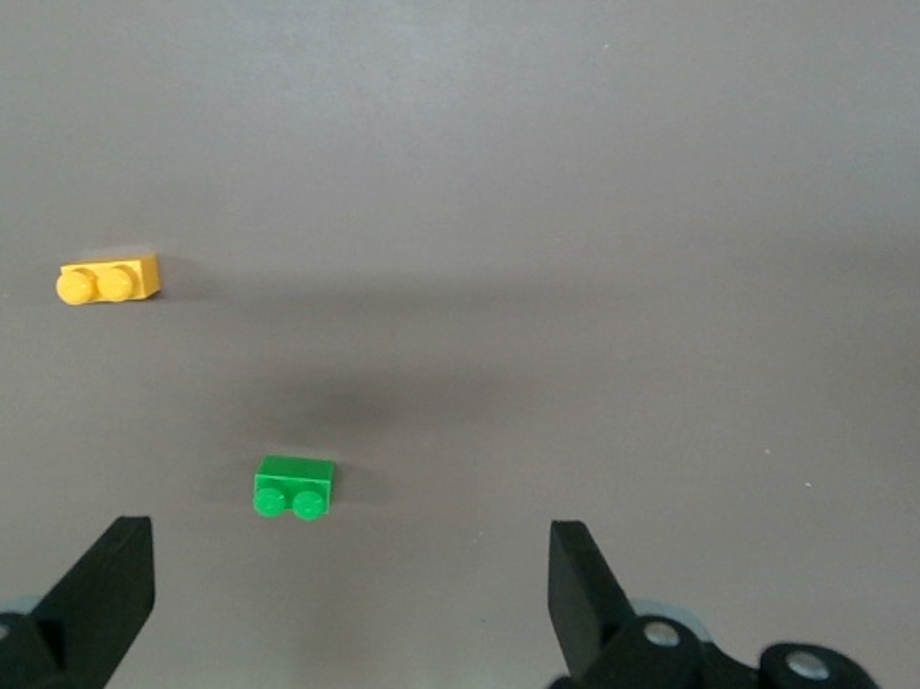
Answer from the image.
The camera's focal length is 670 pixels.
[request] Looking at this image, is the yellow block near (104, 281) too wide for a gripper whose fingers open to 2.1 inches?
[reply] no
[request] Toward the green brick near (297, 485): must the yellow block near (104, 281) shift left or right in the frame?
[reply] right
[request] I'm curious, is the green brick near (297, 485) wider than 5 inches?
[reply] no
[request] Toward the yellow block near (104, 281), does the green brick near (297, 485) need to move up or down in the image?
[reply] up
